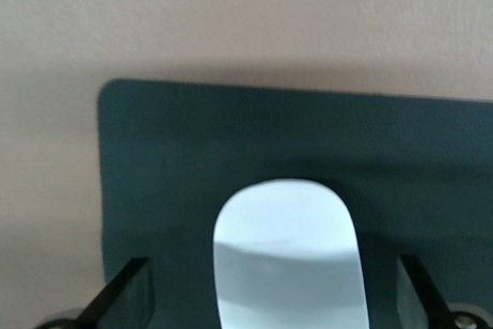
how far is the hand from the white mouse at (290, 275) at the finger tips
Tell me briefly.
Close to 0.010m.

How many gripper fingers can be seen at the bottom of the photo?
There are two gripper fingers in view.

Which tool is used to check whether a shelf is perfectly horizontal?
A spirit level

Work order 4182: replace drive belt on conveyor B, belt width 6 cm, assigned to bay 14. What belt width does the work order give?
The work order gives a belt width of 6 cm.

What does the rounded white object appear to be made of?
Smooth, shiny plastic

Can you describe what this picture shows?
A smooth white object that looks like a computer mouse rests on a dark mat on a beige surface, with the black fingers of a gripper at the bottom edge.

